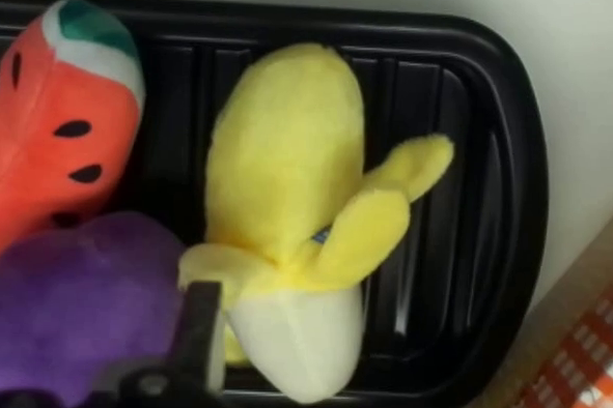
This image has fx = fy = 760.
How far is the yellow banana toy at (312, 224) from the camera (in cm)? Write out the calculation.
Physical size ≈ 6.7 cm
Endpoints: (206, 174), (386, 259)
Size in pixels = √((386 − 206)² + (259 − 174)²) = 199 px
Distance = focal length × physical size ÷ size in pixels = 760 × 6.7 ÷ 199 = 25.6 cm
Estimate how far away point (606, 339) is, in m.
0.228
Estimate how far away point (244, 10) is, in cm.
26.7
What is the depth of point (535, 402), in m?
0.238
